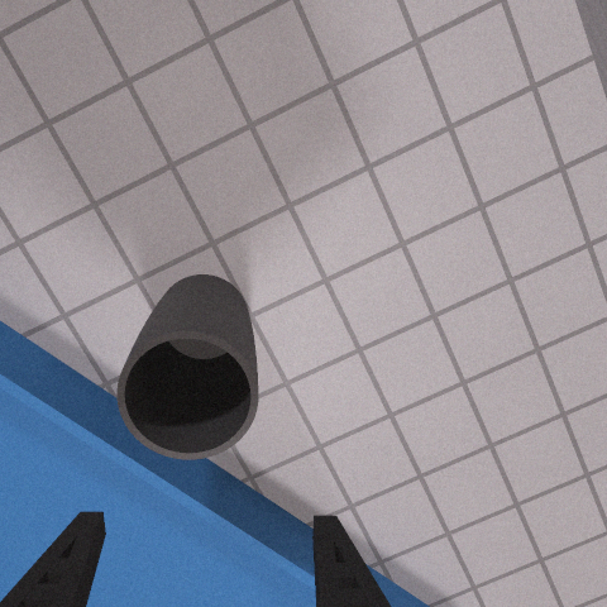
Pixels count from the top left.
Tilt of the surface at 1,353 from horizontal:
90°
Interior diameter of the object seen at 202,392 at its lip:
1.1 inches
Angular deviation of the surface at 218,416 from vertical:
1°
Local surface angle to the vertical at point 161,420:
1°
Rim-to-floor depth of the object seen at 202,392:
2.0 inches
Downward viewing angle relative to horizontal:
72°
